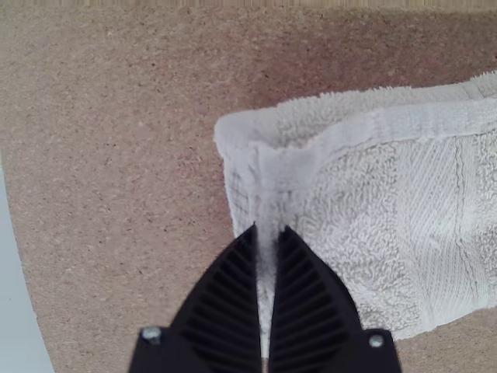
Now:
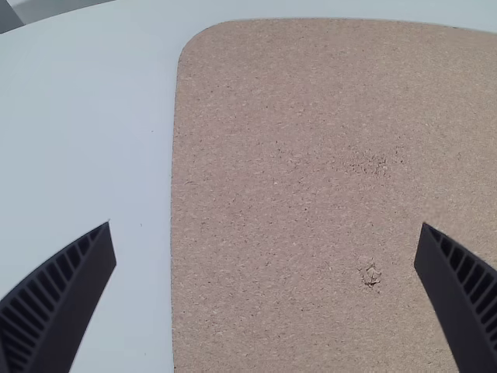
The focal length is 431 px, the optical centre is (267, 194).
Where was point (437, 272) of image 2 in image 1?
on the gripper
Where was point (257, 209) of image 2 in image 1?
[87, 80]
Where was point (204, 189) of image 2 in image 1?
[27, 70]
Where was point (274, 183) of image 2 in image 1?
[108, 35]
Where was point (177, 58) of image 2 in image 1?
out of view
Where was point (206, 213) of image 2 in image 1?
[30, 101]
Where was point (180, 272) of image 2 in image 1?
[14, 189]
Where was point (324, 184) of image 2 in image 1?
[183, 21]
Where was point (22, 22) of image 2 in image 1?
out of view
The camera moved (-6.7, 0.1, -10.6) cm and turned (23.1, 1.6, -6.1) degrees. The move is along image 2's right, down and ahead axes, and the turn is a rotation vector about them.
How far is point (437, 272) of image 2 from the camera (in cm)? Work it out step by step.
Match in image 1: it moves with the camera, so can't triangulate
Depth by eye ≈ 11.5 cm
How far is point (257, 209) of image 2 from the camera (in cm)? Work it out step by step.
Match in image 1: (87, 80)
Lens distortion: too large to triangulate
Depth by eye ≈ 26.1 cm
